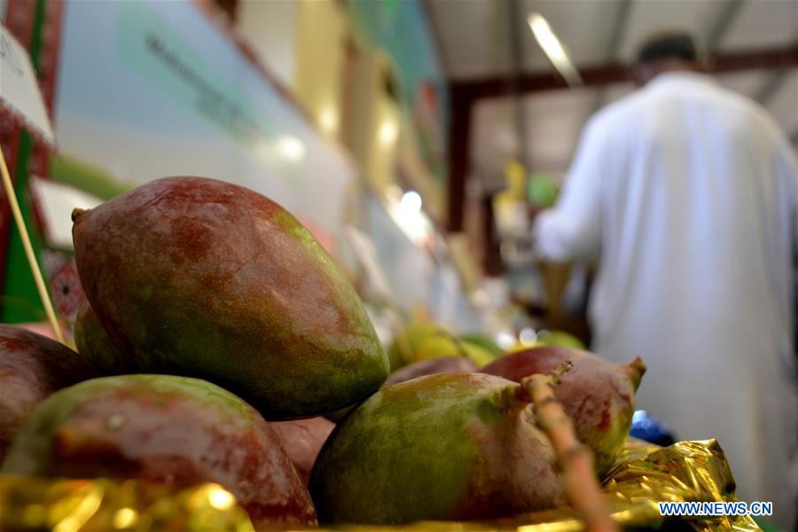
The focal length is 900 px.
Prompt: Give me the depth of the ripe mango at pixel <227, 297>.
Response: ~31.6 centimeters

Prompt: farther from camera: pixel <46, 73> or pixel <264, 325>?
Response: Pixel <46, 73>

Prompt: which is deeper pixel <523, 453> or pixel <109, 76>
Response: Pixel <109, 76>

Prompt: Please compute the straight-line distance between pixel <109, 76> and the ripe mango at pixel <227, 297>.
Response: ~20.9 centimeters

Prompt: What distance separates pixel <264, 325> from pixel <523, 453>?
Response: ~10.1 centimeters

